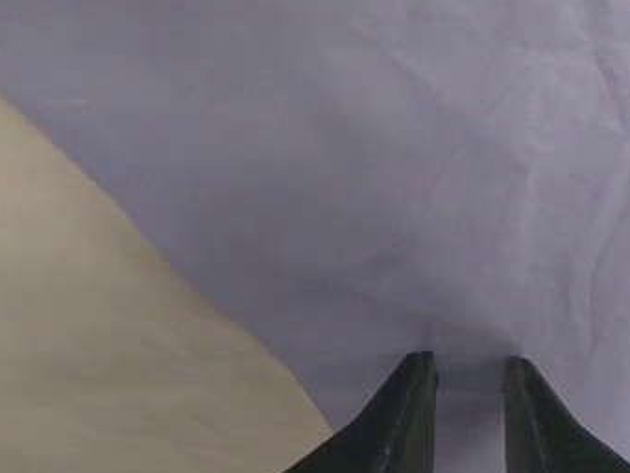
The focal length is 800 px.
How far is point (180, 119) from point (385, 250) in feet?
0.130

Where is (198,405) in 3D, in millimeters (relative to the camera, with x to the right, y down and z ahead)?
(-22, 33, 163)

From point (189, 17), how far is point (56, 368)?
7.5 cm

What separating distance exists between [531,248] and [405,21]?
0.043 meters

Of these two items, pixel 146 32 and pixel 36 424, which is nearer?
pixel 146 32

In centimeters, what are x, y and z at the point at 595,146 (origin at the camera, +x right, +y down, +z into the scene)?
(4.6, -1.5, 12.5)

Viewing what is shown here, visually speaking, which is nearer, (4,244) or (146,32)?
(146,32)

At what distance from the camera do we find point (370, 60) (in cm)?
12.7

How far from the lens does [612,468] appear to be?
0.282 ft

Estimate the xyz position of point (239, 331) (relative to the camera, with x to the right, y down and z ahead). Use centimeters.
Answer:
(-1.3, 1.8, 15.4)

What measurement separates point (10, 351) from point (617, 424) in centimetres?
11.8

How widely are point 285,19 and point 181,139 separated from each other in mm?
27

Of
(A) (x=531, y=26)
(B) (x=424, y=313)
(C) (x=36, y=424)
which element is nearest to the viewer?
(A) (x=531, y=26)

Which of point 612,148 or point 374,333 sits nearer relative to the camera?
point 612,148

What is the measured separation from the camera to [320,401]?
0.155 m

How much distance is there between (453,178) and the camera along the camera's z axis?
131mm

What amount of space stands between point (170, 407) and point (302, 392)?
0.088ft

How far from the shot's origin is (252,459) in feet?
0.543

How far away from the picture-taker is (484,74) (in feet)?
0.407

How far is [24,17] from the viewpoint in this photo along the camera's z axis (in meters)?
0.139

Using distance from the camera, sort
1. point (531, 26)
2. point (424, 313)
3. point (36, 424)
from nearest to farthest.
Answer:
point (531, 26) < point (424, 313) < point (36, 424)

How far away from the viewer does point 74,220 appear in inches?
6.00

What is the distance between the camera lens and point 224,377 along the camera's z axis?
0.521 ft
